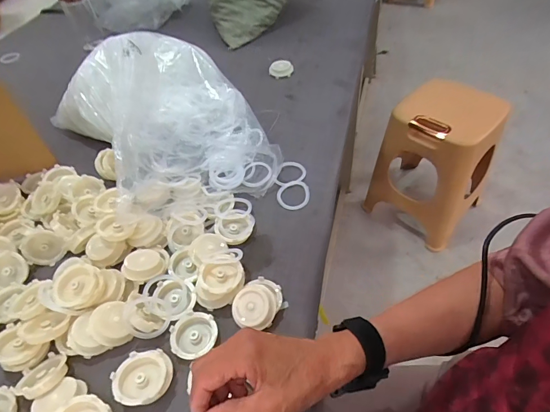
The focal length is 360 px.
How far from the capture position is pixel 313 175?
0.66 meters

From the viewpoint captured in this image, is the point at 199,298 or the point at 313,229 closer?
the point at 199,298

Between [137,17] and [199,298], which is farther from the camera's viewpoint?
[137,17]

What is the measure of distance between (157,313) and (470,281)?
375 mm

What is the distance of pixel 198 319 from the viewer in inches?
18.48

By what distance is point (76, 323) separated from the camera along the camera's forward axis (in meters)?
0.46

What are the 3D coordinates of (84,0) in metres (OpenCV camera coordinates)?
(-0.500, -0.540, 0.946)

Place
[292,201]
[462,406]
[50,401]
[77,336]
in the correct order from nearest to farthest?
[462,406] < [50,401] < [77,336] < [292,201]

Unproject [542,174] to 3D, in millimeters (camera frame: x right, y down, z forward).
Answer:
(1196, -142, 1609)

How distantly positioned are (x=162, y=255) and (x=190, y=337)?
0.463 feet

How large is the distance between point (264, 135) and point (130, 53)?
0.30 metres

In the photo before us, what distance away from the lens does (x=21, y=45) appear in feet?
4.22

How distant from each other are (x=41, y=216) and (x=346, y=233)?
1.03 meters

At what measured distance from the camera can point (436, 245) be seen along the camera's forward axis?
147.4 cm

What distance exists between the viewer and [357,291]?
124.3cm

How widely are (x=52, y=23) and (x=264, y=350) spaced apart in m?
1.40

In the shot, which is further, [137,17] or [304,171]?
[137,17]

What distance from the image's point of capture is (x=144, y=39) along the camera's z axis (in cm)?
73.6

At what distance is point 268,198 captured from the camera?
0.61 meters

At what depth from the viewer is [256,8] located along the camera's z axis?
1.05m

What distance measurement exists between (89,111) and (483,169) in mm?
1195

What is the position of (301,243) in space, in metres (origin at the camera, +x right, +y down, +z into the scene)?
(0.041, 0.058, 0.548)

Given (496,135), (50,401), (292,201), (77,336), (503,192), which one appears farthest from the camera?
(503,192)
